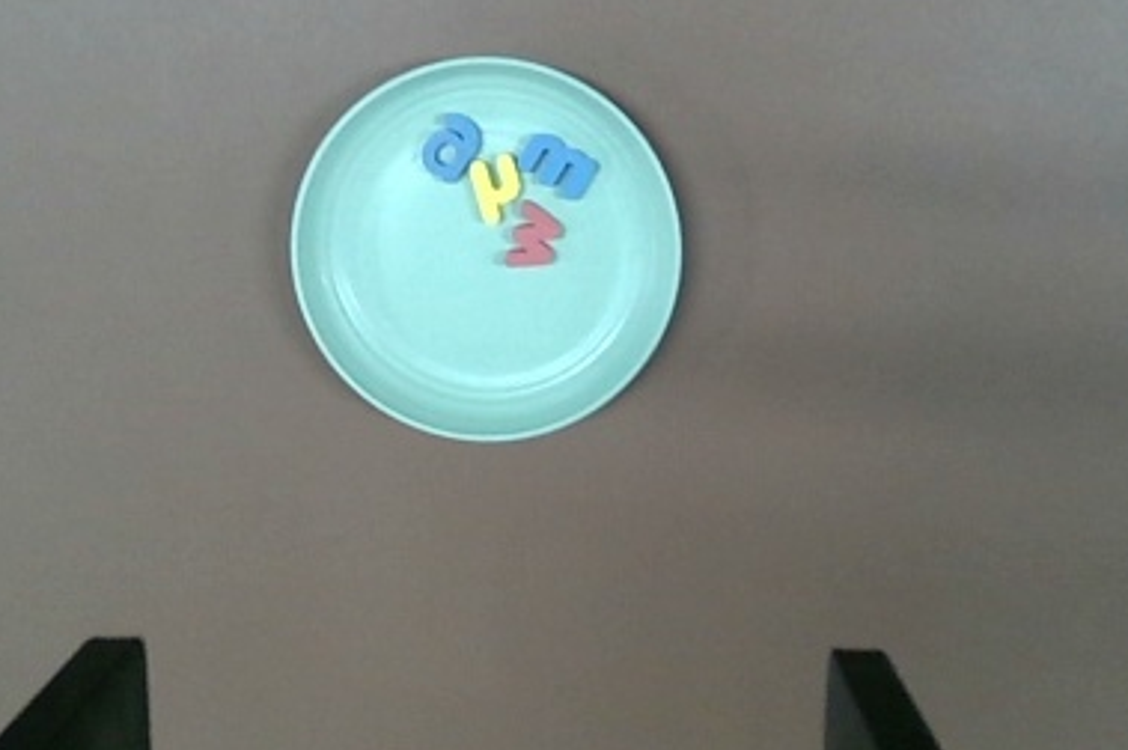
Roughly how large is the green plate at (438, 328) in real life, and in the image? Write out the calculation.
Actual size ≈ 20.1 cm
Edge pixels: (290, 250), (683, 250)
Size in the image = 683 - 290 = 393 px
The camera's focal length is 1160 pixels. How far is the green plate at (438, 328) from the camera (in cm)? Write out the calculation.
Distance from the camera = focal length * actual size / size in the image = 1160 * 20.1 / 393 = 59.3 cm
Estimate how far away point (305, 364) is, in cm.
62.5
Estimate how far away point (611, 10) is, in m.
0.591
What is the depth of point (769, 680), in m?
0.662
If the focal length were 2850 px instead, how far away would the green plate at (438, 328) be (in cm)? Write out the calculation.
Distance from the camera = focal length * actual size / size in the image = 2850 * 20.1 / 393 = 145.8 cm
